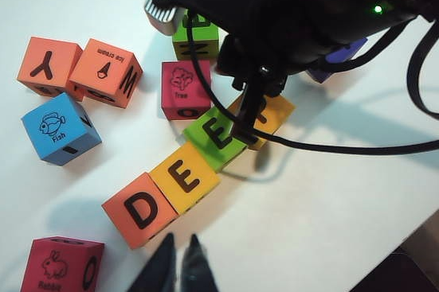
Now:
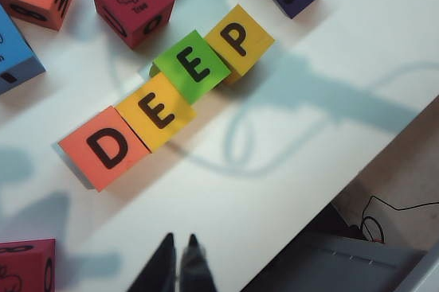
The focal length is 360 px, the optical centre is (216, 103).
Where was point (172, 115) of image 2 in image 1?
[197, 180]
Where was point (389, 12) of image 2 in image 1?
[429, 69]
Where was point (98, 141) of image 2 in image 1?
[133, 204]
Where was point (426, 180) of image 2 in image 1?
out of view
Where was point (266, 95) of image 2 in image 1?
[297, 158]
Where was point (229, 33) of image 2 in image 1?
hidden
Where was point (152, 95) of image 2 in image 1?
[180, 162]
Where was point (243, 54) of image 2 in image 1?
[264, 121]
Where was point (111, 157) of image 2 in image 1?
[143, 219]
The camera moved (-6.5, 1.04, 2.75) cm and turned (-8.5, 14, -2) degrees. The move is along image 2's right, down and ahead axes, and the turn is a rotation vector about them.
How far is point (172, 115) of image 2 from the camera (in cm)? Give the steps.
Match in image 1: (197, 180)
Lens distortion: small
Corrected for the turn = (197, 180) rotated by (8.5, -14, 2) degrees = (105, 125)
Shift in x = 105 - 172 = -67 px
Pixels from centre = 105 - 216 = -111 px
Depth = (focal length · move right - pixels from centre · move ahead) / shift = (360 · (-6.5) - (-111) · 2.75) / (-67) = (-2340 - (-305.25)) / (-67) = -2034.75 / (-67) = 30.4 cm
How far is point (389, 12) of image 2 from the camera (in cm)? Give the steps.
Match in image 1: (429, 69)
Lens distortion: small
Corrected for the turn = (429, 69) rotated by (8.5, -14, 2) degrees = (328, 26)
Shift in x = 328 - 389 = -61 px
Pixels from centre = 328 - 216 = 112 px
Depth = (focal length · move right - pixels from centre · move ahead) / shift = (360 · (-6.5) - 112 · 2.75) / (-61) = (-2340 - 308) / (-61) = -2648 / (-61) = 43.4 cm
